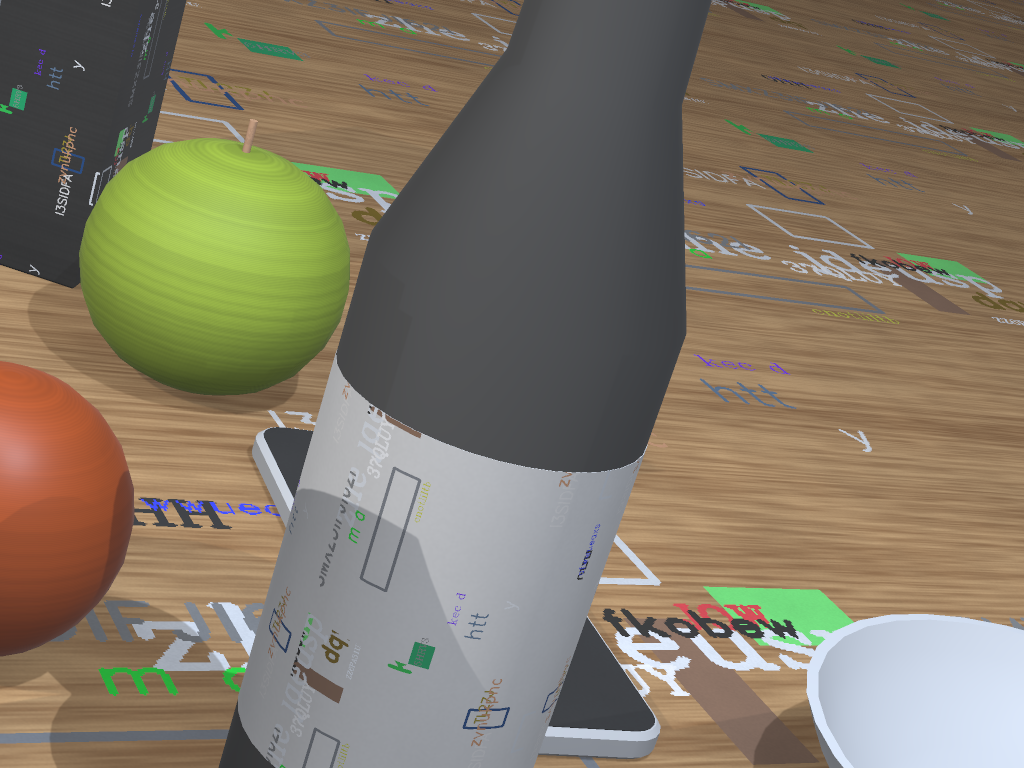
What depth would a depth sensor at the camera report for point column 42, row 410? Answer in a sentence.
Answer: Measured from the camera, point column 42, row 410 is 40.7 centimeters away.
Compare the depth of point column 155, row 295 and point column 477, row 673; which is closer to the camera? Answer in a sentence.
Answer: For point column 155, row 295 versus point column 477, row 673, closer to the camera is point column 477, row 673.
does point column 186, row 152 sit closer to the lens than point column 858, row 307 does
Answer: yes
